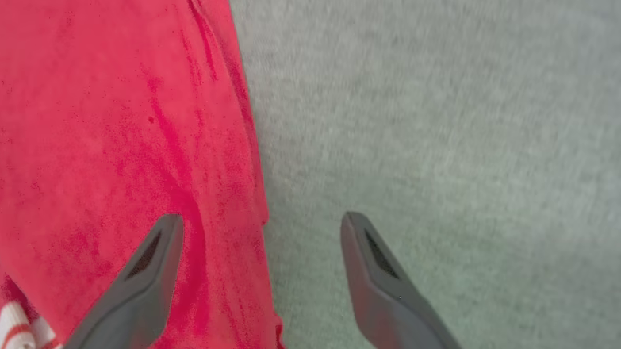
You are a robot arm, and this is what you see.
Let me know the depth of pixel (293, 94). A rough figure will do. 16 centimetres.
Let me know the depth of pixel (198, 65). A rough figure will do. 15 centimetres.
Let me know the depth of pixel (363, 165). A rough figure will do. 15 centimetres.
